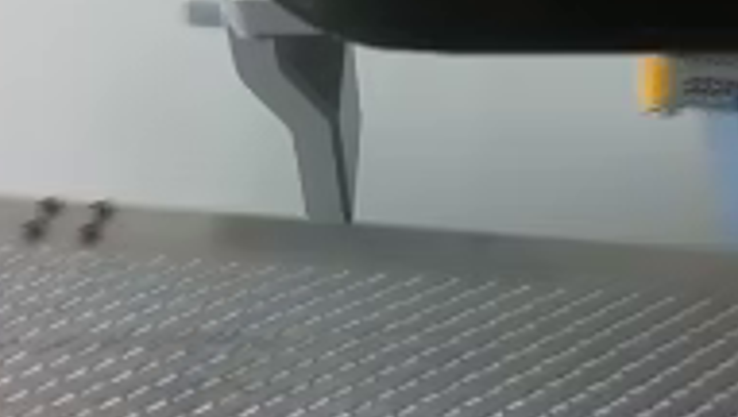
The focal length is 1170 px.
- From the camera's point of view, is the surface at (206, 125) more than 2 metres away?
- No
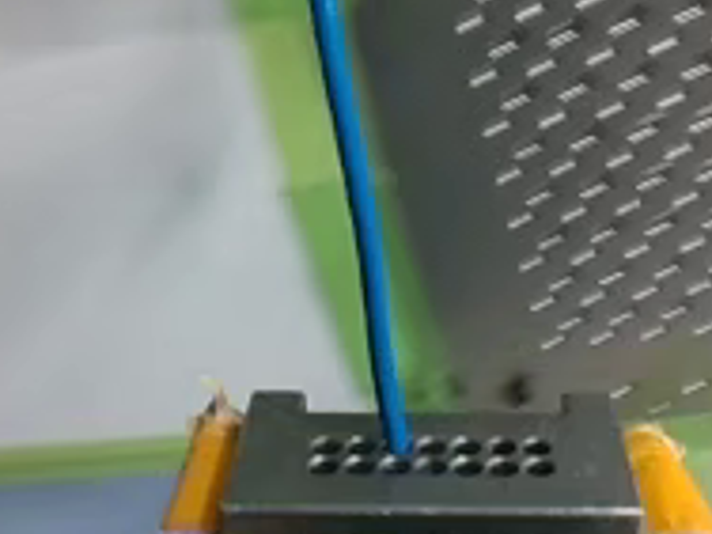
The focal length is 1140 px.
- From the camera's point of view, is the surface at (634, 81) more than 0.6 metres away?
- No
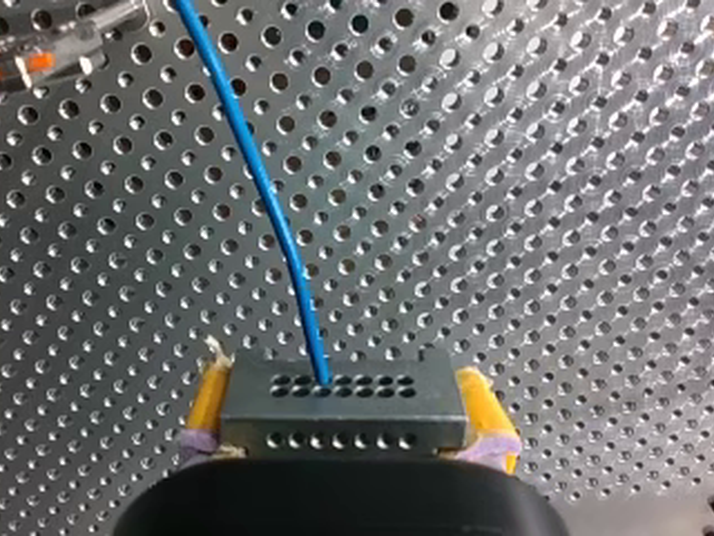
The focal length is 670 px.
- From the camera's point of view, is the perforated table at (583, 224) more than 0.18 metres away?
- Yes
